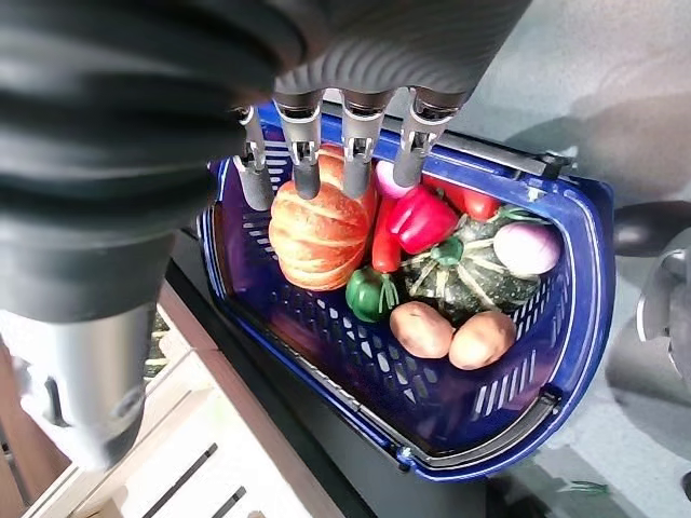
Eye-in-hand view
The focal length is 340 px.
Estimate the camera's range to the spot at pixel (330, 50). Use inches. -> 3.0in
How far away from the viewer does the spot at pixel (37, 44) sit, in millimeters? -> 42mm
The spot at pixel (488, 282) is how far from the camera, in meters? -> 0.489m
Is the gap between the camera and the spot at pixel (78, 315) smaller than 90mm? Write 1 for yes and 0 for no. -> 1
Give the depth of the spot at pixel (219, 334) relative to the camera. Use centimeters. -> 50.2cm
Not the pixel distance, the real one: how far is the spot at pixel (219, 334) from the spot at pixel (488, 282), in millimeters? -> 394mm
